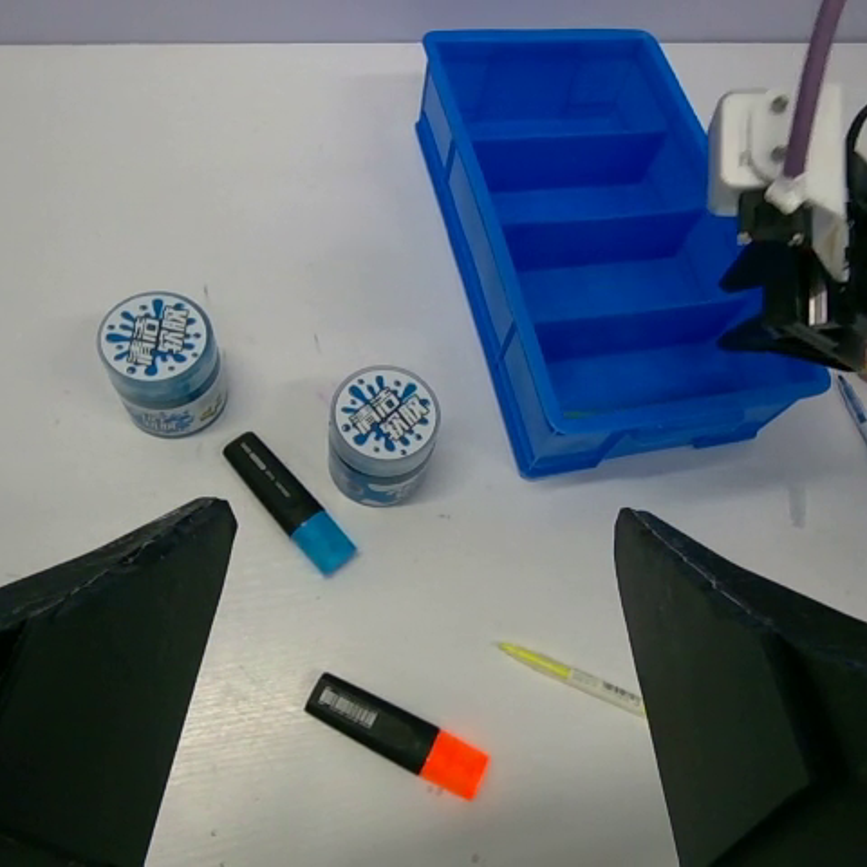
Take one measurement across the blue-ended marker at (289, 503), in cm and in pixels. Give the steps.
True size ≈ 10.5 cm
Edge pixels: (235, 439), (342, 564)
Size in the image = √((342 − 235)² + (564 − 439)²) = 165 px
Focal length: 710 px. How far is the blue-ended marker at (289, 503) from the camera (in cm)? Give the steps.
Depth = focal length × true size ÷ size in the image = 710 × 10.5 ÷ 165 = 45.2 cm
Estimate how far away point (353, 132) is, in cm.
59.3
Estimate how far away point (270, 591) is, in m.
0.423
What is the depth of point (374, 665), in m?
0.414
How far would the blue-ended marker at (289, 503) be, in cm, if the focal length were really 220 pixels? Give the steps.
Depth = focal length × true size ÷ size in the image = 220 × 10.5 ÷ 165 = 14.0 cm
